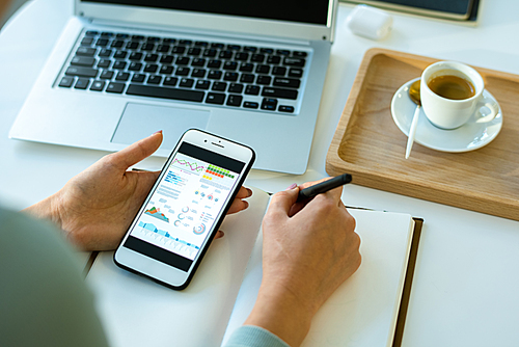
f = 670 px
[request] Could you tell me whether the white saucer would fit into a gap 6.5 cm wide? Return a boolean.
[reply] False
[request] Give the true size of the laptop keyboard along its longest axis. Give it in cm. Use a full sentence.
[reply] The span of the laptop keyboard along its longest direction is 25.1 cm.
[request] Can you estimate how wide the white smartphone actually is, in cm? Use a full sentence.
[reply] A gripper closing on the white smartphone needs an opening of about 6.7 cm.
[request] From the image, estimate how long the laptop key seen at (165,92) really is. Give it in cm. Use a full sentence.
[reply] From one end to the other, the laptop key seen at (165,92) is roughly 10.3 cm.
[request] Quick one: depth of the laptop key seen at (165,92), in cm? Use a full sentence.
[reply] Seen from the camera, the laptop key seen at (165,92) lies at a depth of 70.8 cm.
